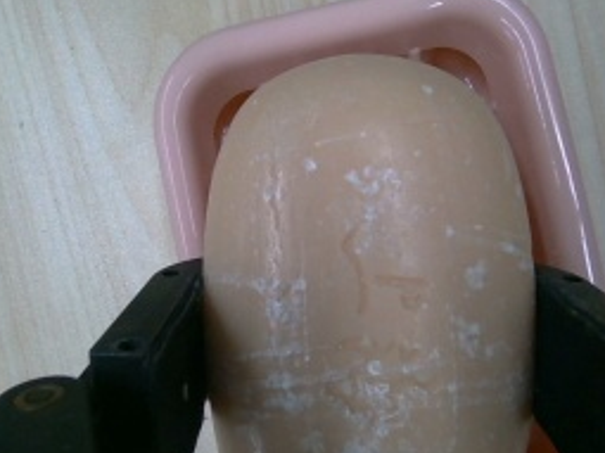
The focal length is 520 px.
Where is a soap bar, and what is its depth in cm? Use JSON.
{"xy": [371, 262], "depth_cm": 7.1}
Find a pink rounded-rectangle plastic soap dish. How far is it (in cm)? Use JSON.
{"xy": [459, 20], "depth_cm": 10.7}
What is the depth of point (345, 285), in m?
0.07
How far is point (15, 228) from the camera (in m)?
0.14
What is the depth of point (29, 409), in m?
0.06
